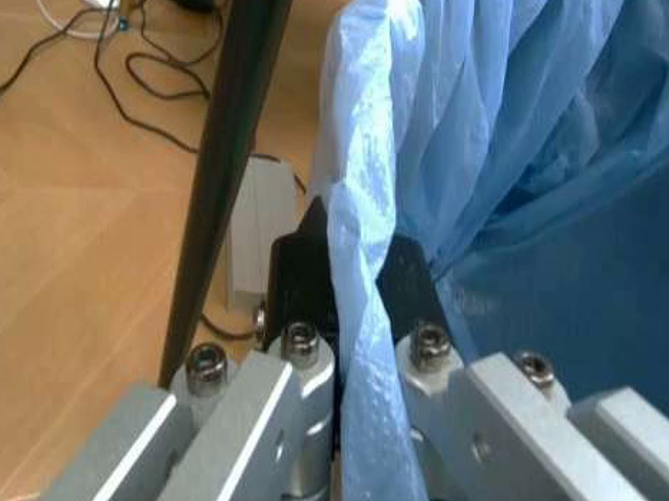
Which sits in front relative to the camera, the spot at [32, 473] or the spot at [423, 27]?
The spot at [423, 27]
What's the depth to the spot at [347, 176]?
About 10.1 centimeters
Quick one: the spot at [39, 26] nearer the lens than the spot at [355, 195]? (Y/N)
N
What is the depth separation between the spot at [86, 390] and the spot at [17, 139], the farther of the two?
About 14.9 centimeters
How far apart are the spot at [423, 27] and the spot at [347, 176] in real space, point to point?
About 4.9 centimeters
